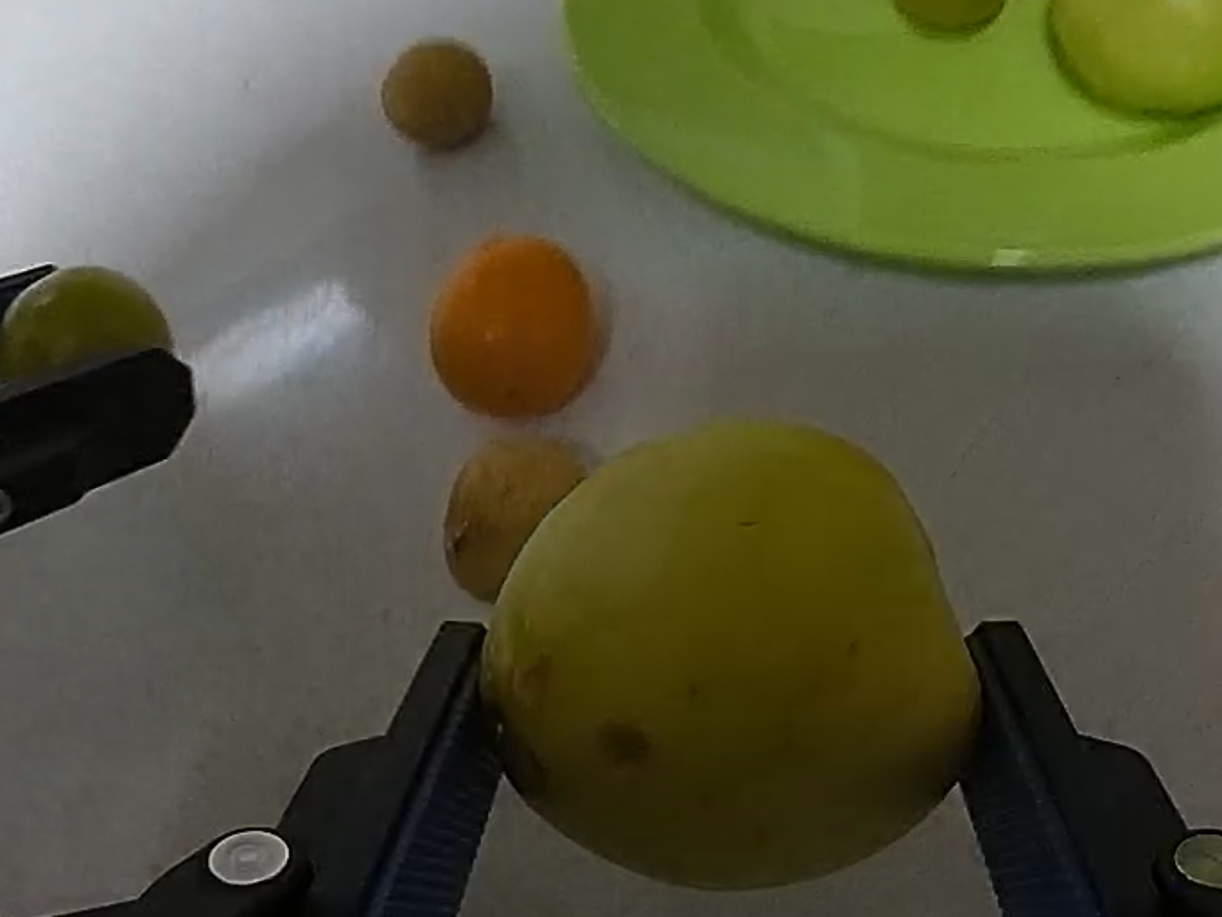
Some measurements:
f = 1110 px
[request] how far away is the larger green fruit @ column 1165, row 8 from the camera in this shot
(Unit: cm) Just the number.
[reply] 20.0
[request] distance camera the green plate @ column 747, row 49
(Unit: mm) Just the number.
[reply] 259
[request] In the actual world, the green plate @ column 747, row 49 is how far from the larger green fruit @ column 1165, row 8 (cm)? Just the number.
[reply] 10.1
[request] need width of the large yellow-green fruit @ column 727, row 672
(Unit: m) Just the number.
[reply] 0.043
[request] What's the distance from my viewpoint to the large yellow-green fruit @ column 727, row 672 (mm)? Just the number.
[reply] 91
